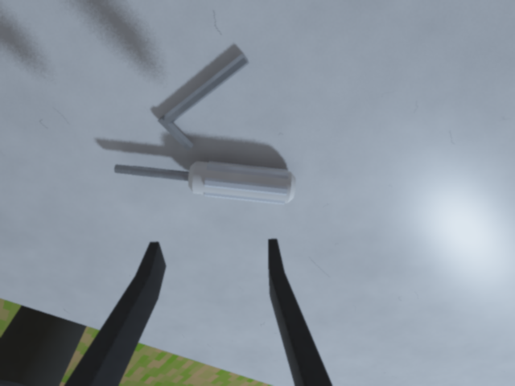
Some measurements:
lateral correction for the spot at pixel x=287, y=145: right
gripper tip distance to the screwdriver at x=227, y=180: 4.9 centimetres
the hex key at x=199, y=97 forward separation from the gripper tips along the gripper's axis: 6.4 centimetres
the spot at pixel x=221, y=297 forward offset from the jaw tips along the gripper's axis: 6.4 centimetres
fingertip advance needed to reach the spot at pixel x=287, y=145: 6.6 centimetres
